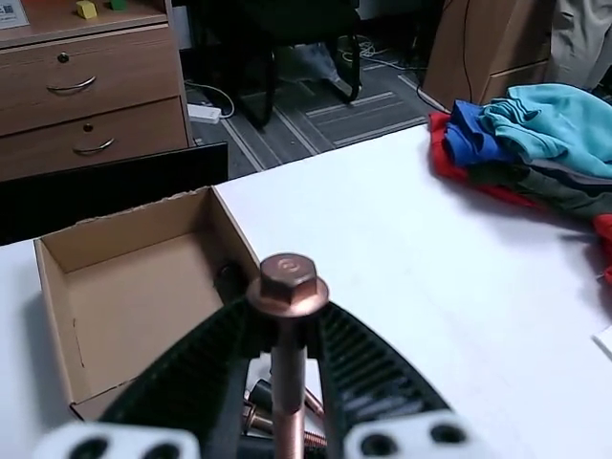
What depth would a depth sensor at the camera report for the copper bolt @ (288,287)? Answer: Around 0.116m.
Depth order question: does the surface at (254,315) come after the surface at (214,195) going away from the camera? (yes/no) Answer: No.
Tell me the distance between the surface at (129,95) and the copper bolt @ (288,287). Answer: Around 1.123m.
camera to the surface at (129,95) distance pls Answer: Around 1.088m.
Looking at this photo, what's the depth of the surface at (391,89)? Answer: Around 2.132m.
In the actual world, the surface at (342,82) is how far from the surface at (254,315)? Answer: Around 2.173m.
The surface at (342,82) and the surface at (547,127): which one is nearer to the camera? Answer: The surface at (547,127).
